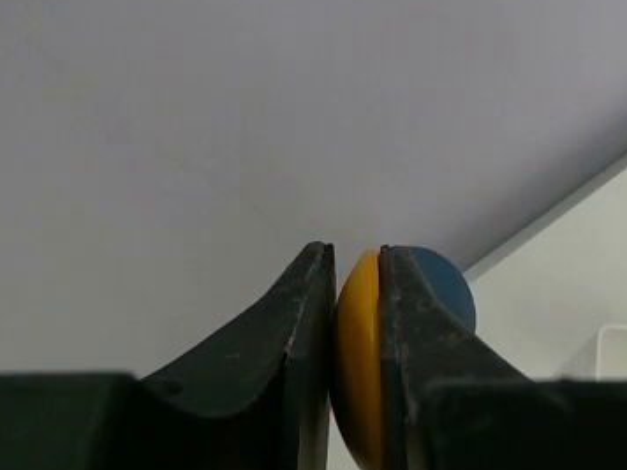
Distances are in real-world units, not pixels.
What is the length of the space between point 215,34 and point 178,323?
15.6 centimetres

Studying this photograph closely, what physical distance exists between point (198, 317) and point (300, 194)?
8.1 centimetres

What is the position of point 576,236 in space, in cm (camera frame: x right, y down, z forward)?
(15.1, 0.1, 38.2)

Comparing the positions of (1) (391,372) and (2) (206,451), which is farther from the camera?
(1) (391,372)

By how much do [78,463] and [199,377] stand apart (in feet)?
0.15

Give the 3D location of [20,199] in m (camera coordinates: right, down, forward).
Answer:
(-0.093, -0.012, 0.230)

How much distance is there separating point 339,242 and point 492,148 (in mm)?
93

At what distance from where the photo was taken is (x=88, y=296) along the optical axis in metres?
0.28

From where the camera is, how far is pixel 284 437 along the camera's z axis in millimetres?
69

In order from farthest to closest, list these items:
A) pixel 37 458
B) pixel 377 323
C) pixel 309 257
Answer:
pixel 309 257 > pixel 377 323 > pixel 37 458

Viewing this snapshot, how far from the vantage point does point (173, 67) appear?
0.716 ft

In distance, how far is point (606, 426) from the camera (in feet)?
0.10

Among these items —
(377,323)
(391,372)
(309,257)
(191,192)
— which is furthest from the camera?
(191,192)

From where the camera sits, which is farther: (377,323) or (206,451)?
(377,323)

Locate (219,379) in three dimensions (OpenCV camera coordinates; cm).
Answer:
(-1.0, 1.6, 7.9)

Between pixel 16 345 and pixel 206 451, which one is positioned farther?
pixel 16 345

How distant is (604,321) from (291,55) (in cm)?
23.1

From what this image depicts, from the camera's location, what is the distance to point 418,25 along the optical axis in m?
0.26

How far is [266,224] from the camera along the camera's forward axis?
1.001 feet

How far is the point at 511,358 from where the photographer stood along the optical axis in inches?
14.51

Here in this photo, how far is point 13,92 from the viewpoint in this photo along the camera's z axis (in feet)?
0.66

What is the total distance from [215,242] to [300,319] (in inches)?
7.88

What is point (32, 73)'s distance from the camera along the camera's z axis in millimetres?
198
